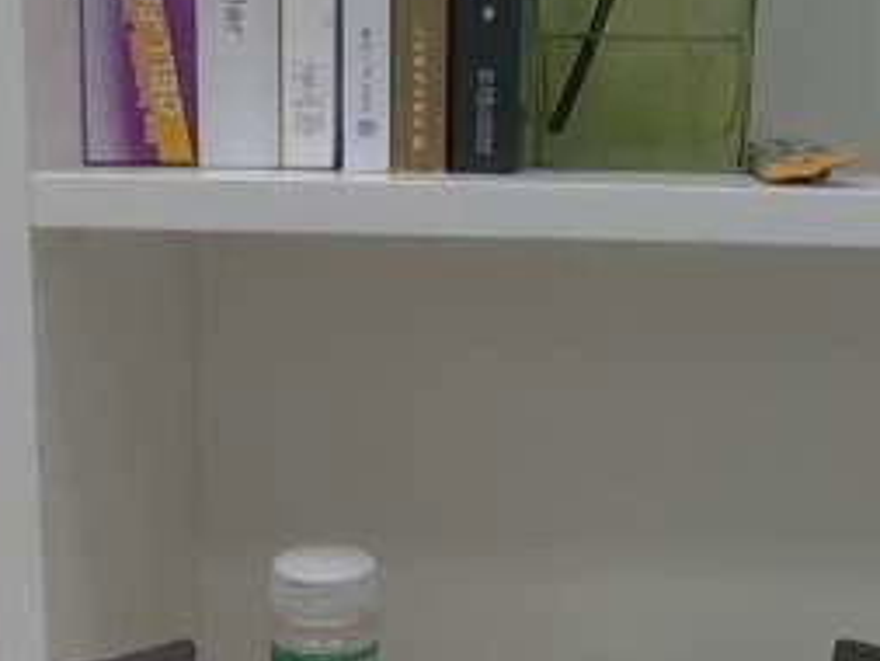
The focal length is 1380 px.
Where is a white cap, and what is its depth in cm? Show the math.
Location: (321, 586)
Edges: (273, 587), (377, 587)
Apparent size = 377 - 273 = 104 px
Actual size ≈ 3.8 cm
Depth = focal length · actual size / apparent size = 1380 · 3.8 / 104 = 50.4 cm
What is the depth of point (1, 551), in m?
0.48
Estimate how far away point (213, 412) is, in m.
0.71
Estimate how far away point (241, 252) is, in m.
0.70
